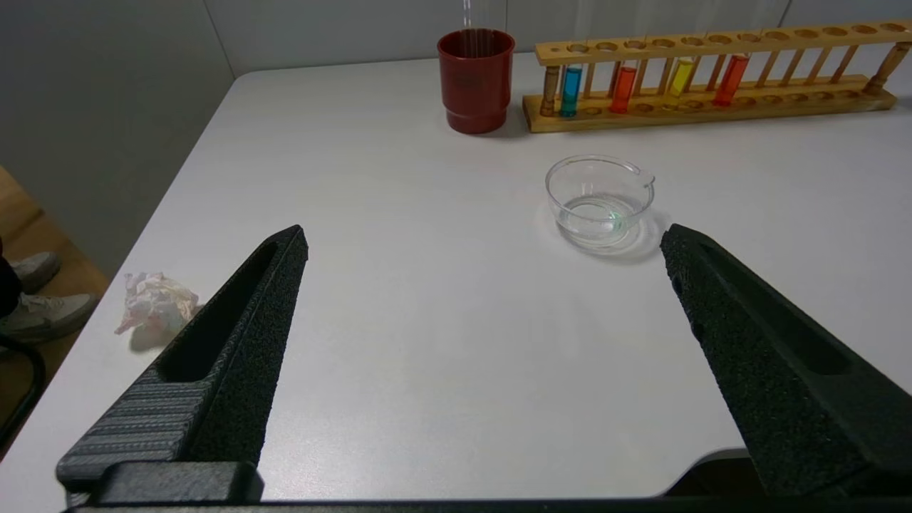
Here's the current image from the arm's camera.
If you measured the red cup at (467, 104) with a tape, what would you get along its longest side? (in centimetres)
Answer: About 11.4 centimeters.
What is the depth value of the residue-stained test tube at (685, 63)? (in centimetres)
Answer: About 47.8 centimeters.
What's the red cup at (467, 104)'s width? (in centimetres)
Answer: About 7.2 centimeters.
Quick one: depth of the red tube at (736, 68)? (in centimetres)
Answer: About 47.2 centimeters.
